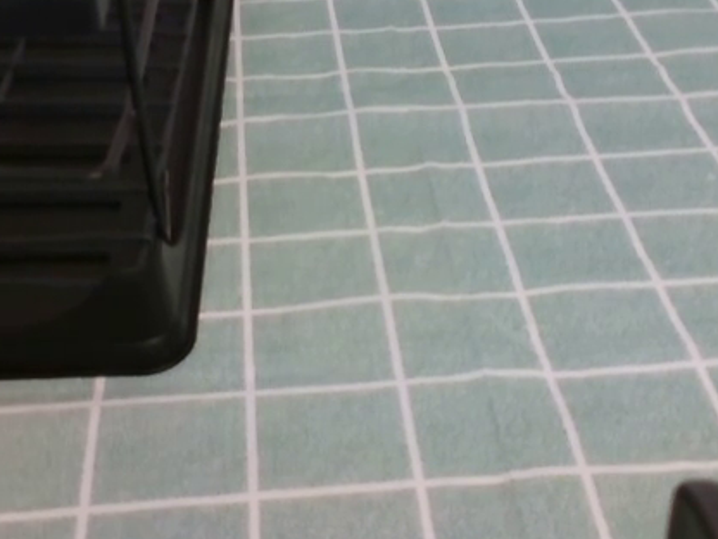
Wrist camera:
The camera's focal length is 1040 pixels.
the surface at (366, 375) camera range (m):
0.360
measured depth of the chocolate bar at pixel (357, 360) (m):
not found
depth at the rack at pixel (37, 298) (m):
0.349
